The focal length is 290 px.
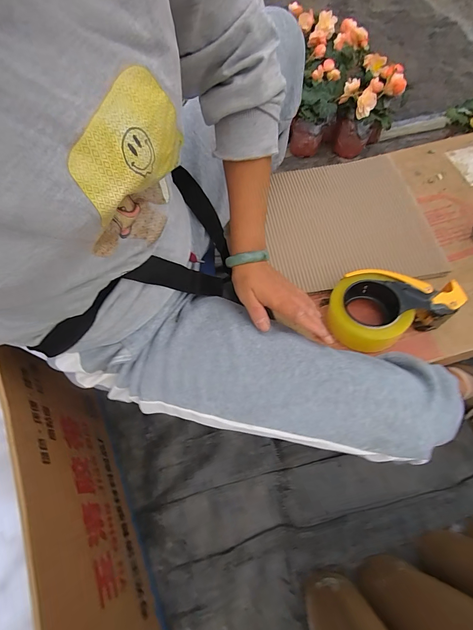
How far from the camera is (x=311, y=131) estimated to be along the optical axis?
0.93 metres

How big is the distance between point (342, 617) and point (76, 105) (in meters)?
0.54

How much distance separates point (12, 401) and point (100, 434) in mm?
237

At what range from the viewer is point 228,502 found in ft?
1.73

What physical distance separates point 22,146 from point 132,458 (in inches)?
23.07

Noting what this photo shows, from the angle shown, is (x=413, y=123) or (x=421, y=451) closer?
(x=421, y=451)

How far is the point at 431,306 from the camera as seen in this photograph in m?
0.40

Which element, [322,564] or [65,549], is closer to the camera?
[65,549]

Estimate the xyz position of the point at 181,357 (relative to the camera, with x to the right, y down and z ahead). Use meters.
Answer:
(-0.066, 0.052, 0.352)

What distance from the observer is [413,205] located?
1.812ft

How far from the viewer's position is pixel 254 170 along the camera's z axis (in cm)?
32.8

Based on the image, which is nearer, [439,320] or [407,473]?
[439,320]

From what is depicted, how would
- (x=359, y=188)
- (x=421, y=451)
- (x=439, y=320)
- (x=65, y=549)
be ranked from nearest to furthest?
(x=421, y=451)
(x=65, y=549)
(x=439, y=320)
(x=359, y=188)

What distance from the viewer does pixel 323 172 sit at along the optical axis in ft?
2.51

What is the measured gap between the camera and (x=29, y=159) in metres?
0.14

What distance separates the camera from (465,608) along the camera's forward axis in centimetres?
32.3

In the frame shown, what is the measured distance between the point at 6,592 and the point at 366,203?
2.867 ft

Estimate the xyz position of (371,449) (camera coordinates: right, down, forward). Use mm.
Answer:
(136, 137, 289)

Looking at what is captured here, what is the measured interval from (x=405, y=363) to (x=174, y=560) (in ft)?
1.67

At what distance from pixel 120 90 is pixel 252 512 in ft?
1.99

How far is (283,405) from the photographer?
303mm

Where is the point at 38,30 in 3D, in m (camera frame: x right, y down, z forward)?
(-0.092, -0.130, 0.145)

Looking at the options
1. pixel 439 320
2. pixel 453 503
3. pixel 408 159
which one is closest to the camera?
pixel 439 320
